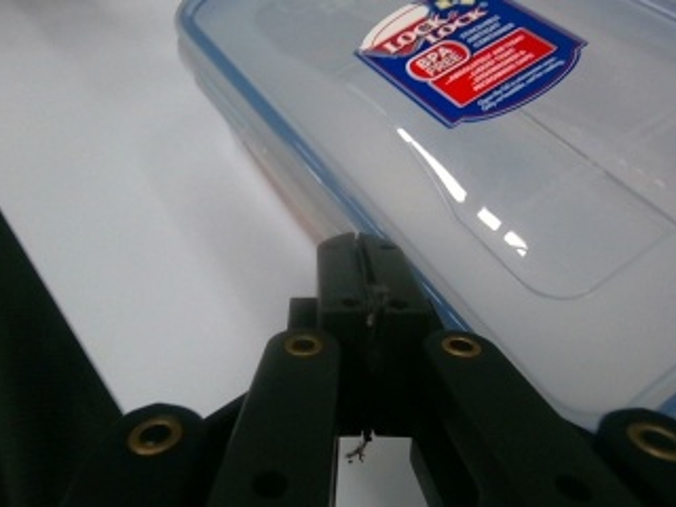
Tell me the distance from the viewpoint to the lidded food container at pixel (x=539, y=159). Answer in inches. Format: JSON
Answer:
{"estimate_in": 7.8}
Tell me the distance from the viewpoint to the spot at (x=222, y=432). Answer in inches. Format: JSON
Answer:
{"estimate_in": 2.5}
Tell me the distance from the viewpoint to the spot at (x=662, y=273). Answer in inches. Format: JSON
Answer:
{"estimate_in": 6.7}
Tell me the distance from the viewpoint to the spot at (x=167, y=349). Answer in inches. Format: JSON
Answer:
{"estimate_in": 6.5}
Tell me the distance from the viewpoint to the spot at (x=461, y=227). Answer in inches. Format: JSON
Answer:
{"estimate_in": 7.2}
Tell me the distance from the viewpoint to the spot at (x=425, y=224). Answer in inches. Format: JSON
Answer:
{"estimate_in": 7.3}
